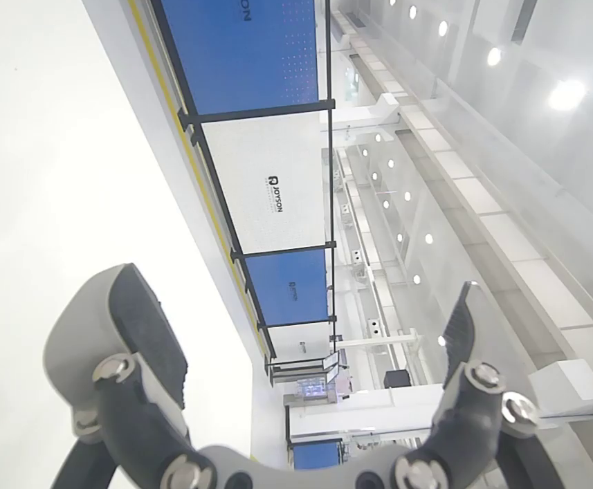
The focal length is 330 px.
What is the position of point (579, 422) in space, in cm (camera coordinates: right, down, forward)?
(343.7, 214.9, 349.1)

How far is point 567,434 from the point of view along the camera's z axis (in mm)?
3585

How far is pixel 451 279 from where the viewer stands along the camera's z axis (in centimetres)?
550.1

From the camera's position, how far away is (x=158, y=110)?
6.563 ft

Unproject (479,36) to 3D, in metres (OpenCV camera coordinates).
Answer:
(2.636, -2.987, 4.585)

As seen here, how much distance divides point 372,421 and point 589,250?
132.04 inches

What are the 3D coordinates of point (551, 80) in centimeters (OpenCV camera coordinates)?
(294.6, -189.9, 362.2)

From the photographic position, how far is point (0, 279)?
0.217m

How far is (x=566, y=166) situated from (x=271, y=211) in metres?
3.542

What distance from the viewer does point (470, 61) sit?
4812mm

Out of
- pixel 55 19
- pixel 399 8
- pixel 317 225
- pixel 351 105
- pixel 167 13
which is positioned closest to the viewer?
pixel 55 19

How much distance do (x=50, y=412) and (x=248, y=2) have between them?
7.515ft

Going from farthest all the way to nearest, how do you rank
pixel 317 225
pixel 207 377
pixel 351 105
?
pixel 351 105 → pixel 317 225 → pixel 207 377

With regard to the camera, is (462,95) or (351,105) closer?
(462,95)

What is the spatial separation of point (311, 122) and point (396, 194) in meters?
5.257

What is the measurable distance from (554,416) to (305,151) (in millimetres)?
3970

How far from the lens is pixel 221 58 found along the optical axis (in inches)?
82.95

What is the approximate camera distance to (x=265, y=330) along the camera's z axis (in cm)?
375.3

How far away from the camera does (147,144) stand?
46.5 cm

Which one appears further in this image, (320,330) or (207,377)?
(320,330)

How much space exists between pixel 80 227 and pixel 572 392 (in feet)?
14.640

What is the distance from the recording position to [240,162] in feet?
7.852
